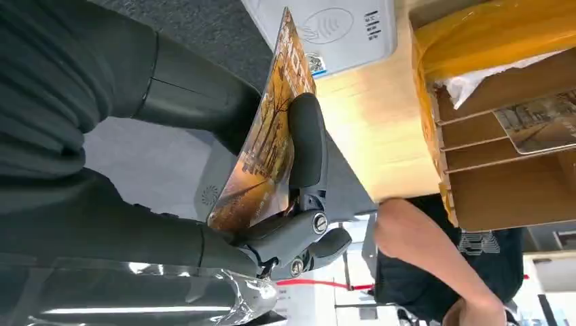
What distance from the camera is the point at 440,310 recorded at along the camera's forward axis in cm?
75.5

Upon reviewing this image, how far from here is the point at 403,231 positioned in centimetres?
60.7

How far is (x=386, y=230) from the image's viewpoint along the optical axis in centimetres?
62.0

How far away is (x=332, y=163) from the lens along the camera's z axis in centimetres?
228.9

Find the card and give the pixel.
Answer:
(272, 132)

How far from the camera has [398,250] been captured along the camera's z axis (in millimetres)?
622

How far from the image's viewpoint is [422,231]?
0.60 meters

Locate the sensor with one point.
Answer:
(327,30)

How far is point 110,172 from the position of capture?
213.5 centimetres

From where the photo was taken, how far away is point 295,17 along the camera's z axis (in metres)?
0.18
